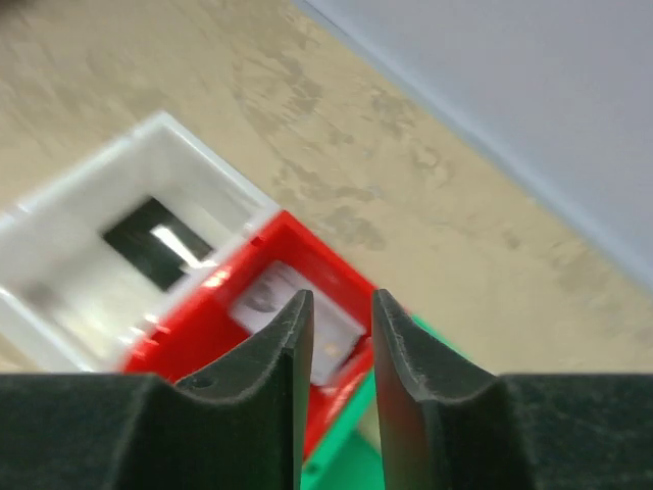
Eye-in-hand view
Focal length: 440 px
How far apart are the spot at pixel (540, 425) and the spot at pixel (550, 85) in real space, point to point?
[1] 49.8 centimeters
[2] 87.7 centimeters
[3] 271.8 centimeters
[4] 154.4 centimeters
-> [1]
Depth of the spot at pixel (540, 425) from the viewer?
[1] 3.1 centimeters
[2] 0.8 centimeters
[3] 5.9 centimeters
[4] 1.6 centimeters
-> [1]
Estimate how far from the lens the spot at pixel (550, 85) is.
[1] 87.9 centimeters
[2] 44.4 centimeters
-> [2]
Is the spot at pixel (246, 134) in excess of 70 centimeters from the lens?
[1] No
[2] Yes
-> [1]
